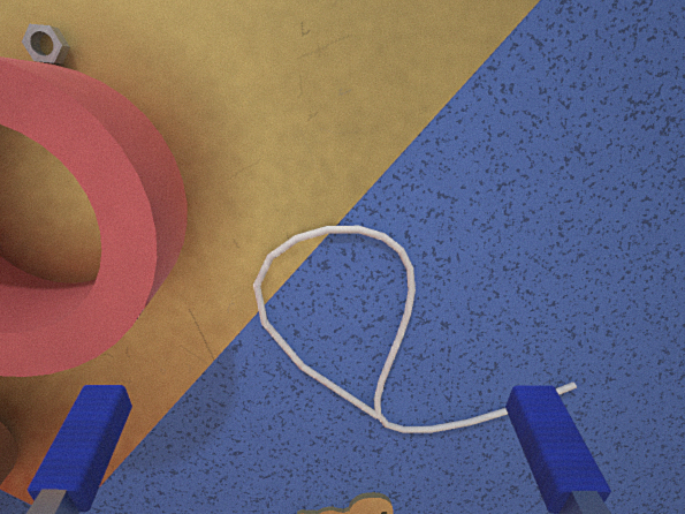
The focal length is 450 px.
forward distance from the fingertips along the tool axis to the roll of tape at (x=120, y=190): 2.2 inches
the key depth along approach from fingertips: 2.2 inches
fingertip advance needed to reach the spot at (x=370, y=84): 4.6 inches
required lateral move for the roll of tape: Left
fingertips → the nut: 6.7 inches
